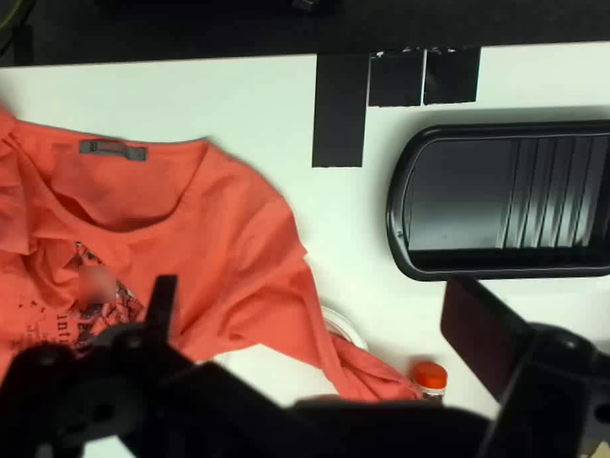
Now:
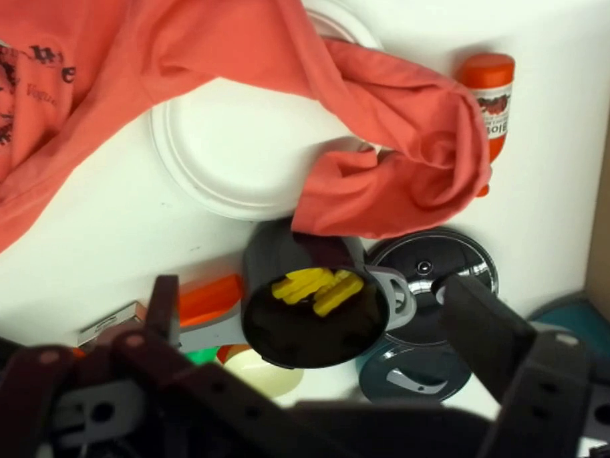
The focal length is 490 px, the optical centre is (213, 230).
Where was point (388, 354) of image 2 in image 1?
out of view
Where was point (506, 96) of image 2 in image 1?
[441, 395]
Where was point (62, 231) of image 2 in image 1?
hidden
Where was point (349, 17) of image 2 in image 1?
[349, 328]
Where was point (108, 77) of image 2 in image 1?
[195, 332]
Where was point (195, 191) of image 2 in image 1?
hidden
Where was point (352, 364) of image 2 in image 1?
out of view
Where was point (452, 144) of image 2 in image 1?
hidden
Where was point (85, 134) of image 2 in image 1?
hidden
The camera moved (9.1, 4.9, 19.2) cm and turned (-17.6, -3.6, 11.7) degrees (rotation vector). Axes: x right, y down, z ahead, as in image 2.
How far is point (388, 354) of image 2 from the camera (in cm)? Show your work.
In image 1: out of view, so can't triangulate
Estimated depth ≈ 48.9 cm
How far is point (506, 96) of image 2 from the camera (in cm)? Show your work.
In image 1: (441, 395)
Lens distortion: small
With the camera's turn undone = (441, 395) rotated by (17.6, 3.6, -11.7) degrees = (483, 191)
Disparity in y = 191 − 96 = 95 px
Pixels from centre = 191 − 230 = -39 px
Depth = (focal length × move down − pixels from centre × move ahead) / disparity = (490 × 4.9 − (-39) × 19.2) / 95 = (2401 − (-748.8)) / 95 = 3149.8 / 95 = 33.2 cm
